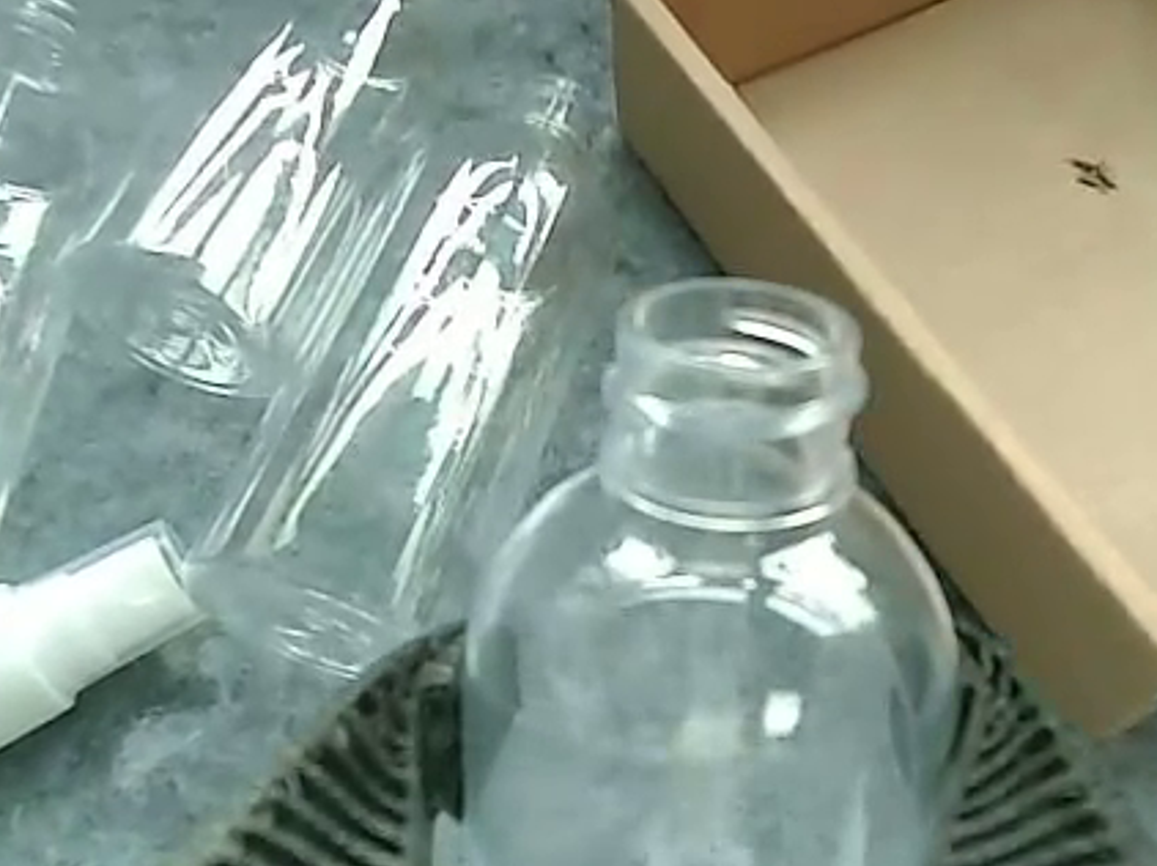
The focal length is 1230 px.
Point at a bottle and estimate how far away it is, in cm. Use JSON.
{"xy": [711, 653], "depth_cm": 10.5}
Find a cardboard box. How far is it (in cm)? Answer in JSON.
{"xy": [1139, 110], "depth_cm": 27.1}
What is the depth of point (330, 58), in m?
0.263
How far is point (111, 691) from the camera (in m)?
0.196
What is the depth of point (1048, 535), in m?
0.180
